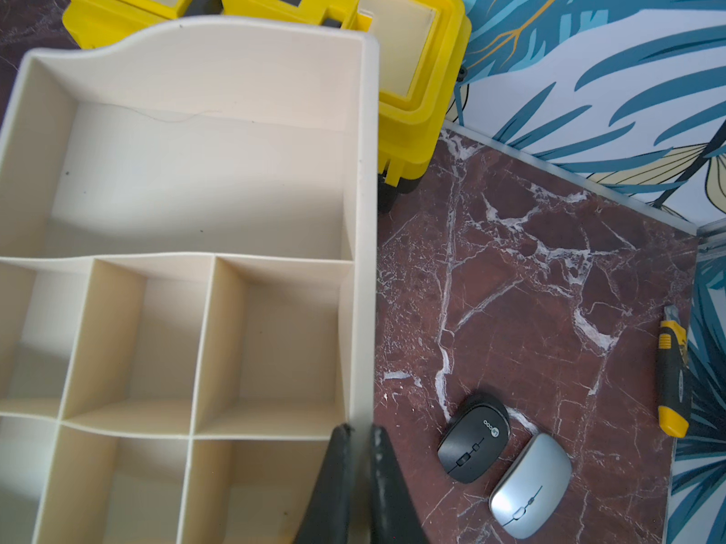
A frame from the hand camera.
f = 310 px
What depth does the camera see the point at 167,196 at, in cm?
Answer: approximately 14.5 cm
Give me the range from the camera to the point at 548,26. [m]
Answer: approximately 0.335 m
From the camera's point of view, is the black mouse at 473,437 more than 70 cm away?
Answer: no
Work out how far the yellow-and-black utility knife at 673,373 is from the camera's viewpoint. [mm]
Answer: approximately 401 mm
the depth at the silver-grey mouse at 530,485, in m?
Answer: approximately 0.357 m
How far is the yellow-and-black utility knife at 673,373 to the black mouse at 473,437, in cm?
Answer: approximately 27.9 cm
